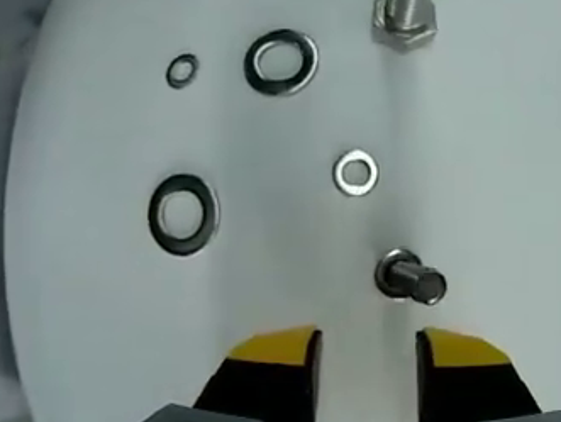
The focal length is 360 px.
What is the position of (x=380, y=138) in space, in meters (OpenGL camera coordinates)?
(0.042, 0.031, -0.145)

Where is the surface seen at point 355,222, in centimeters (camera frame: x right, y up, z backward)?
(3.0, -0.5, -14.3)

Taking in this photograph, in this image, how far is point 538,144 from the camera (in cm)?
13.0

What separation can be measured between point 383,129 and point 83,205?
155mm

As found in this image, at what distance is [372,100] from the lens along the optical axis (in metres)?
0.147

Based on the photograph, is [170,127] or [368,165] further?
[170,127]

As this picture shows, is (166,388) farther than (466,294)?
Yes

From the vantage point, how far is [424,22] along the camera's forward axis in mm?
134

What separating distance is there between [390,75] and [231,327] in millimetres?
131

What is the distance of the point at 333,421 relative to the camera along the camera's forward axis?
136 mm

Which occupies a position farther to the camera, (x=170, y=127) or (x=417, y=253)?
(x=170, y=127)

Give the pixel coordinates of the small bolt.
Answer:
[409,275]

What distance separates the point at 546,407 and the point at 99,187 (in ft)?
0.795

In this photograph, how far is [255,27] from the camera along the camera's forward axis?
163 millimetres

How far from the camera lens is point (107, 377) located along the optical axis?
15.8 cm

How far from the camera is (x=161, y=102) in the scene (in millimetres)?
168

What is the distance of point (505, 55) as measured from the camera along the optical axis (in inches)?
5.40
